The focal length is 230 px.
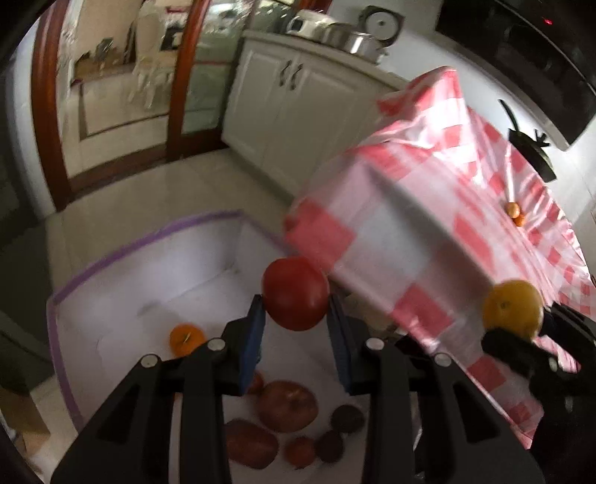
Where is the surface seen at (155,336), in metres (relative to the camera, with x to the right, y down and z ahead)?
(-0.176, 0.114, 0.230)

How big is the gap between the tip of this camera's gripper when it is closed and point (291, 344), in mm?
188

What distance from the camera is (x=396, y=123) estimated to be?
0.257 metres

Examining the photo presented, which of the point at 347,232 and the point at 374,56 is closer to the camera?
the point at 347,232

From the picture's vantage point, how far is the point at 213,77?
1.014 m

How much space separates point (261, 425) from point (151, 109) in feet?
7.648

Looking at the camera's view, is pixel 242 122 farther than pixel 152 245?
Yes

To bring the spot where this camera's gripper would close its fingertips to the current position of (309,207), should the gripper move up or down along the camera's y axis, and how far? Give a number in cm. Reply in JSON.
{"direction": "up", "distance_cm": 6.3}

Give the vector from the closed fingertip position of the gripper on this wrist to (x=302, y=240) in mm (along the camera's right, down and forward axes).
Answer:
(5, -38, 37)

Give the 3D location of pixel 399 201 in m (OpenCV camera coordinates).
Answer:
(0.077, -0.032, 0.156)

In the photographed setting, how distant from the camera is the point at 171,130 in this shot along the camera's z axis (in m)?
1.089

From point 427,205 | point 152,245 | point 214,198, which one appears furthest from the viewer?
point 214,198

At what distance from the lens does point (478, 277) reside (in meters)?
0.136

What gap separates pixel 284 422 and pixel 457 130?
550 mm

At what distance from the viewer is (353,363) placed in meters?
0.069

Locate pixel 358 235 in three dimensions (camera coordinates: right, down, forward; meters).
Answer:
(0.046, -0.007, 0.164)

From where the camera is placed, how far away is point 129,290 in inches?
7.93

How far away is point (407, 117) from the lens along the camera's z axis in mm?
257

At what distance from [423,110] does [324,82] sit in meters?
0.644

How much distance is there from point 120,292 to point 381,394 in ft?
0.842

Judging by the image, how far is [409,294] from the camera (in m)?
0.161

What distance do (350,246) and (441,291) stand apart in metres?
0.086

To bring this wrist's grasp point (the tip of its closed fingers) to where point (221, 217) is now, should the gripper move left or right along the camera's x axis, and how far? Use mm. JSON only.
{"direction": "left", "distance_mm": 84}

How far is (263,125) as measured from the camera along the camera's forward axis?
1023 millimetres

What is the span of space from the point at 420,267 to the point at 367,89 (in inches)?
29.81

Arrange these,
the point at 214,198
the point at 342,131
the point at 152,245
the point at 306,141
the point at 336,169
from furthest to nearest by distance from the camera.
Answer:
1. the point at 214,198
2. the point at 306,141
3. the point at 342,131
4. the point at 152,245
5. the point at 336,169

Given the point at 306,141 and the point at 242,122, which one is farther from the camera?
the point at 242,122
